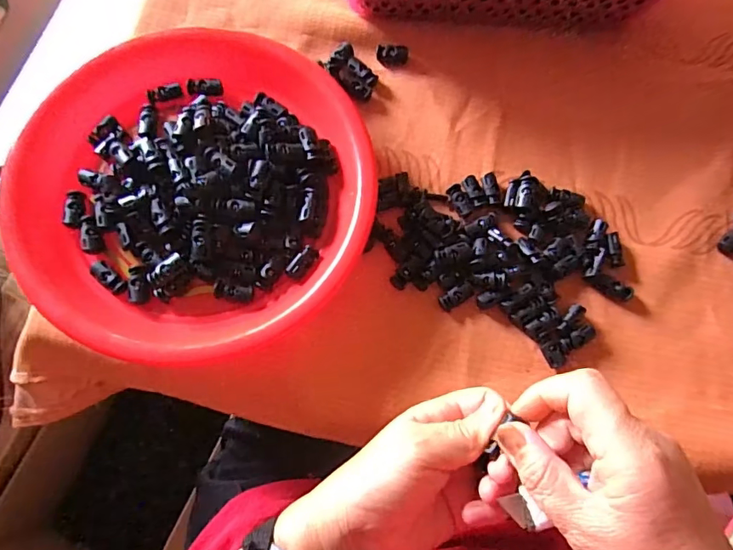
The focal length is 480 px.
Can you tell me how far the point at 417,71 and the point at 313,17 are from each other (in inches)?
4.10

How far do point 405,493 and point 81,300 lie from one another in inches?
9.92

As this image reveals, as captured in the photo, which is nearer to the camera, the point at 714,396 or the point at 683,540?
the point at 683,540

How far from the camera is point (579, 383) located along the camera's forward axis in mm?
237

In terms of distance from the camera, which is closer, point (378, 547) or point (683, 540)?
point (683, 540)

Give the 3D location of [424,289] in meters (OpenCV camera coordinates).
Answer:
(0.044, 0.012, 0.363)

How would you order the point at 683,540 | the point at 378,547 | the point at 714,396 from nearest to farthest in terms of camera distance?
the point at 683,540 < the point at 378,547 < the point at 714,396

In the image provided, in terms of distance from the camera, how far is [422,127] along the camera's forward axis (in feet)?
1.34

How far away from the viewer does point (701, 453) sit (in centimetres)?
33.4

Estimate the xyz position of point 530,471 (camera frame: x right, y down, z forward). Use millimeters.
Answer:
(83, 99, 237)

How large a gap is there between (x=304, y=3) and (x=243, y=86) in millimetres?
108

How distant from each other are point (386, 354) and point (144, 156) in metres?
0.23

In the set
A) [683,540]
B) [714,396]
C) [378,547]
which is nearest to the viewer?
[683,540]

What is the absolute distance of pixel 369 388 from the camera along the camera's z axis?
0.35 metres

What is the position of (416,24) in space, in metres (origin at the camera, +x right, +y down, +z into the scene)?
(0.043, -0.218, 0.428)

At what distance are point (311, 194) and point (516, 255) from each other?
0.16 metres

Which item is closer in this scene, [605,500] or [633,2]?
[605,500]

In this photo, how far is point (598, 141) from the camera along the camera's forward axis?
0.40 metres

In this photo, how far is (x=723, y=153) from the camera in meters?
0.40

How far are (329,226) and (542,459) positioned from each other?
0.21 meters

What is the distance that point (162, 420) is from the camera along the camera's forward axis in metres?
0.77

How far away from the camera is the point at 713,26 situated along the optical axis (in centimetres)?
43.4

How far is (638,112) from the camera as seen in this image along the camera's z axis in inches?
16.12
